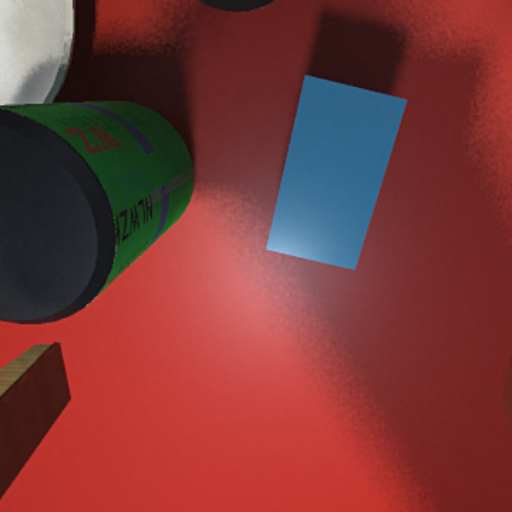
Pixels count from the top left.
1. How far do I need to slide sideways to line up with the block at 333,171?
right 2 cm
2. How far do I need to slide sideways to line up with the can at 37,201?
left 8 cm
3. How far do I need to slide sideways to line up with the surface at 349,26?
right 3 cm
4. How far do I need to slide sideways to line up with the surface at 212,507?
left 6 cm
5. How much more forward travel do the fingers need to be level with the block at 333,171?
~10 cm
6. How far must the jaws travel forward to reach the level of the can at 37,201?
~5 cm
